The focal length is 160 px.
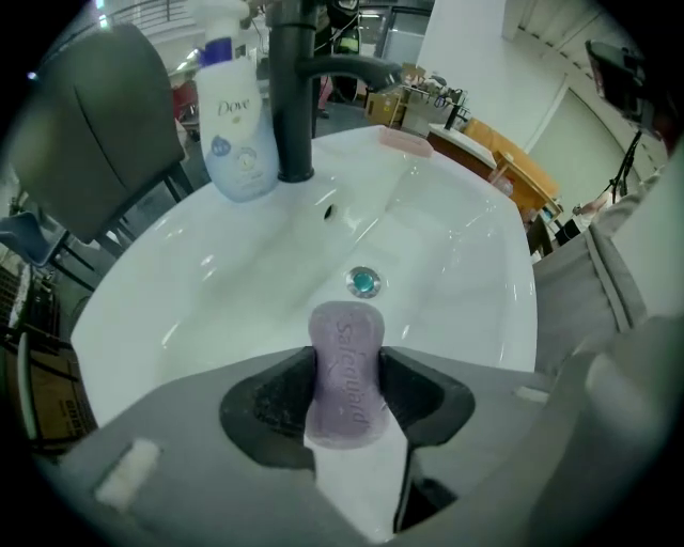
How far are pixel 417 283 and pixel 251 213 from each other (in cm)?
26.3

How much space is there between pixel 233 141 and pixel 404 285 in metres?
0.285

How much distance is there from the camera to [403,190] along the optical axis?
32.7cm

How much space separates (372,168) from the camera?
0.226 meters

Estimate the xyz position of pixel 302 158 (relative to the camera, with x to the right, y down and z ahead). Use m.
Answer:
(-0.048, -0.122, 0.155)

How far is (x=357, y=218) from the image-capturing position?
0.259m

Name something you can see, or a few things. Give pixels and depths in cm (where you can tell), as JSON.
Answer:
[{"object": "black faucet", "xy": [291, 95]}, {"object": "white bottle", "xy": [237, 118]}, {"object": "pink soap dish", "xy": [407, 141], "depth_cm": 28.9}, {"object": "white sink", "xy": [471, 271]}, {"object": "teal drain", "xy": [363, 282], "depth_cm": 26.0}]

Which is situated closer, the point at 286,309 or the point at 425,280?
the point at 286,309

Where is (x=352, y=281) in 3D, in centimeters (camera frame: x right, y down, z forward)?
(1.0, 2.1, 25.9)

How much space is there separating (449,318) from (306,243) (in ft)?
0.799

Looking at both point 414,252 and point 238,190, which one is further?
point 414,252

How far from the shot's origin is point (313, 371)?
8.3 cm

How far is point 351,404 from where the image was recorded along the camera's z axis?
7.8 centimetres

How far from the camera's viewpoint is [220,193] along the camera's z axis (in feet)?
0.466

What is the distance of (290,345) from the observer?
20.3 centimetres

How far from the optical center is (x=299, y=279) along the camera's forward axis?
21.2 cm

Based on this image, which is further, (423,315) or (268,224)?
(423,315)

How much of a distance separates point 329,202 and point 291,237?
0.064m
